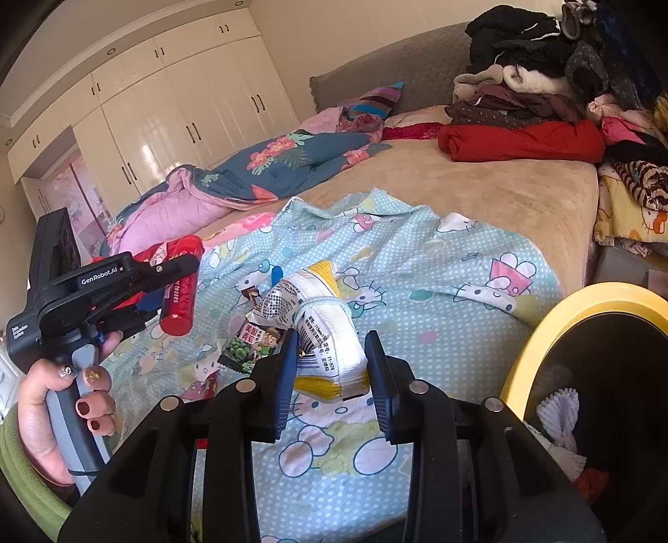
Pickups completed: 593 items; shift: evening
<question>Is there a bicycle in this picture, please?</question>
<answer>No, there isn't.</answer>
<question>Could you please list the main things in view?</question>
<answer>Bed, cartoon sheet, wrappers, bin, clothes, wardrobes, grippers</answer>
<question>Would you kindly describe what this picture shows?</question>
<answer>A gripper holds a crumpled snack wrapper over a light-blue cartoon sheet in a bedroom, with a bed, a pile of clothes and a yellow-rimmed bin nearby.</answer>
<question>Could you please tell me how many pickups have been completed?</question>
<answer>593 items have been picked up.</answer>
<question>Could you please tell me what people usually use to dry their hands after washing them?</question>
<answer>A towel</answer>
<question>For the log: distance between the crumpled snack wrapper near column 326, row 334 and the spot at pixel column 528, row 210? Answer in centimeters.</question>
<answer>39.8</answer>
